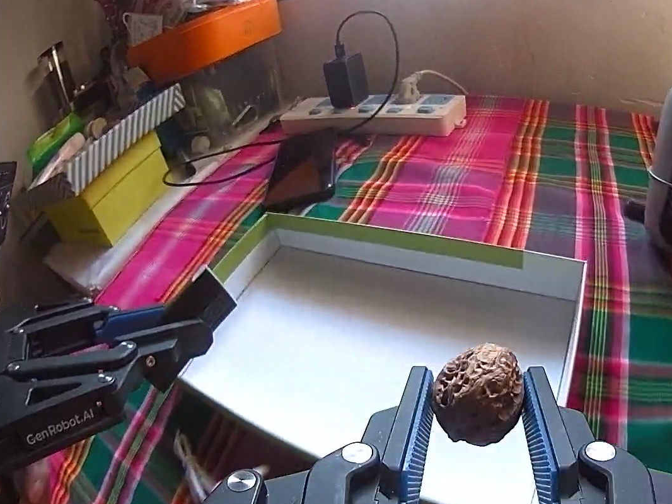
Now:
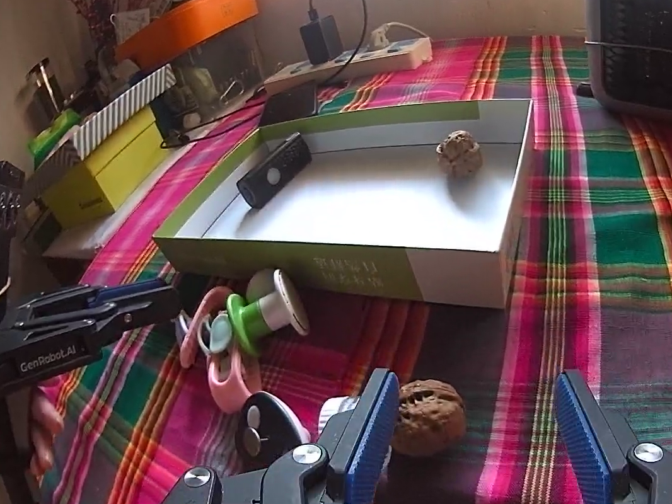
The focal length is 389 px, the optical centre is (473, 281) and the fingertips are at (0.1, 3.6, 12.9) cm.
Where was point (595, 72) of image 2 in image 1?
[655, 209]
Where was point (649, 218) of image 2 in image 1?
out of view
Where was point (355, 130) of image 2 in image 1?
[379, 243]
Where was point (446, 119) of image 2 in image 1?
[486, 257]
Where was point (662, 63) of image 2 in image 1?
out of view
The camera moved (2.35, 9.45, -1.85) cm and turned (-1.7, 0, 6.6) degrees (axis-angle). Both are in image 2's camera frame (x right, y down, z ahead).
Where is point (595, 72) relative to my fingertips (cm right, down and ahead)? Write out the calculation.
In image 1: (655, 209)
Lens distortion: too large to triangulate
Estimated depth ~ 26.7 cm
Right of the camera ~ 9.8 cm
Down from the camera ~ -16.7 cm
From the fingertips = (right, down, depth) - fingertips = (9.8, -16.7, 26.7) - (0.1, 3.6, 12.9) = (9.7, -20.3, 13.8) cm
Would the fingertips close on that exact spot? no
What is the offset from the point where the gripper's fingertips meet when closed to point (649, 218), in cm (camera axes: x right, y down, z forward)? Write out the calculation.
In image 1: out of view, so can't triangulate
Estimated depth ~ 19.7 cm
Right of the camera ~ 9.7 cm
Down from the camera ~ -3.4 cm
From the fingertips = (right, down, depth) - fingertips = (9.7, -3.4, 19.7) - (0.1, 3.6, 12.9) = (9.6, -7.0, 6.8) cm
Would the fingertips close on that exact spot? no
